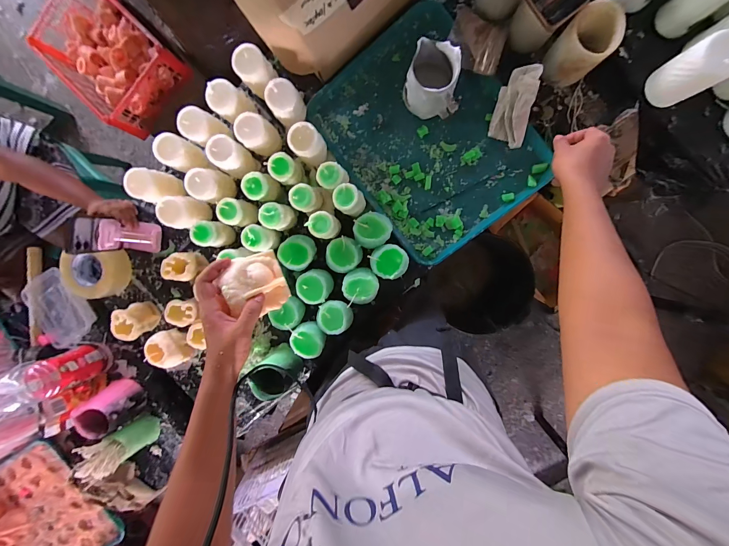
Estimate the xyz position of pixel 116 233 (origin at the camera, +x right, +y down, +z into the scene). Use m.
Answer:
(-0.527, -0.084, 0.661)

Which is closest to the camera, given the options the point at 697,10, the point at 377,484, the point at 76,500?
the point at 377,484

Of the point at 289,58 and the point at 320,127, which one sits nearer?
the point at 289,58

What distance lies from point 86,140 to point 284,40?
4.624 feet

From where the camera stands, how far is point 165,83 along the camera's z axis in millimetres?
1031

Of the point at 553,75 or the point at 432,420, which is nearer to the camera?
the point at 432,420

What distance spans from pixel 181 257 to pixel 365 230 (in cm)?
39.5

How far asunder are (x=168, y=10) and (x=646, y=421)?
1442 millimetres

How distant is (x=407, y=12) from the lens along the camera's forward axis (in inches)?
24.59

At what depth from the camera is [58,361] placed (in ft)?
2.111

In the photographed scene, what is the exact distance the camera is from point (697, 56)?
1.549 ft

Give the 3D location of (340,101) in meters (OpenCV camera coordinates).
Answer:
(-0.051, -0.367, 0.665)

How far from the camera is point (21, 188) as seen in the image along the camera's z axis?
82.5cm

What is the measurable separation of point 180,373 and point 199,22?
1139mm

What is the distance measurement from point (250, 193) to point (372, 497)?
53.2 centimetres

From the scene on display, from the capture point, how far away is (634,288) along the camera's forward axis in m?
0.368

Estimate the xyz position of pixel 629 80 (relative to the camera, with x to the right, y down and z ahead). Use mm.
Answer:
(492, -358, 577)

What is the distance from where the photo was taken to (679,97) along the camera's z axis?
0.528 metres

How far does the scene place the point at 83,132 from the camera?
1.380 metres

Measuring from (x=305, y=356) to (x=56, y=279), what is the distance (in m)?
0.620

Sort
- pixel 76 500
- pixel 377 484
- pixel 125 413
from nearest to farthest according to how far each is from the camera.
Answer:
pixel 377 484, pixel 125 413, pixel 76 500

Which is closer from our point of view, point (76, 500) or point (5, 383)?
point (5, 383)

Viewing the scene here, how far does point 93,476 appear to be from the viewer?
624 mm
